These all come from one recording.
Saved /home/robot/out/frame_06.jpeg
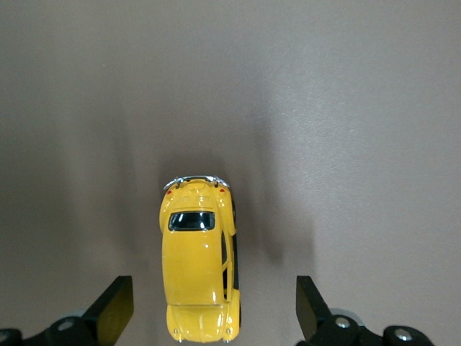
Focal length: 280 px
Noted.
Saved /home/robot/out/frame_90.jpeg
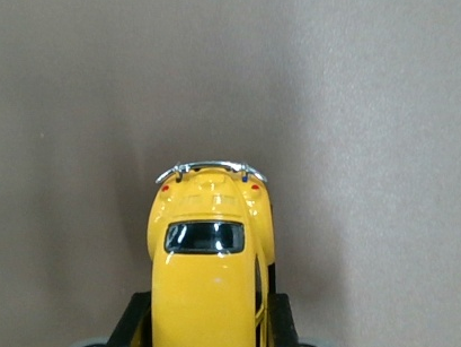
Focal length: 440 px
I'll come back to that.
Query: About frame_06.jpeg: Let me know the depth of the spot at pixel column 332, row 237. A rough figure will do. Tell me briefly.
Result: Roughly 19 cm from the viewpoint.
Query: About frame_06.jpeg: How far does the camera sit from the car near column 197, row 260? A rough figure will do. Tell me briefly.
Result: Depth: 16 cm.
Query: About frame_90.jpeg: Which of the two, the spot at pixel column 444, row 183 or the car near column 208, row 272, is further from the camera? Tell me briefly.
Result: Farther: the spot at pixel column 444, row 183
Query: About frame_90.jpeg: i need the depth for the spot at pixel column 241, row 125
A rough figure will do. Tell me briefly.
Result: Roughly 17 cm.
